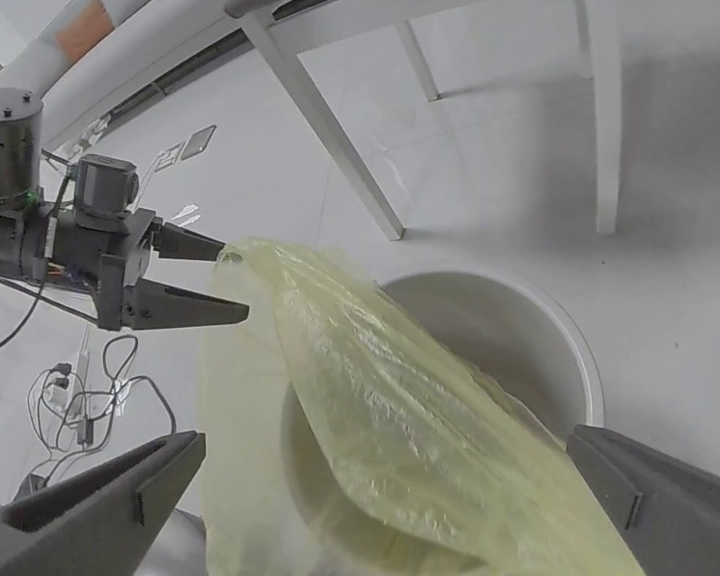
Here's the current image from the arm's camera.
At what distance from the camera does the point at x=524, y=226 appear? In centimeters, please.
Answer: 55.6 cm
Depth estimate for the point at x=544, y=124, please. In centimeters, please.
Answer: 62.5 cm
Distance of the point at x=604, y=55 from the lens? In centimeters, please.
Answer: 27.8 cm
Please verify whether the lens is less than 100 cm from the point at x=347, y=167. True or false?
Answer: true
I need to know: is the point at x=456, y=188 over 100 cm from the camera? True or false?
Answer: false
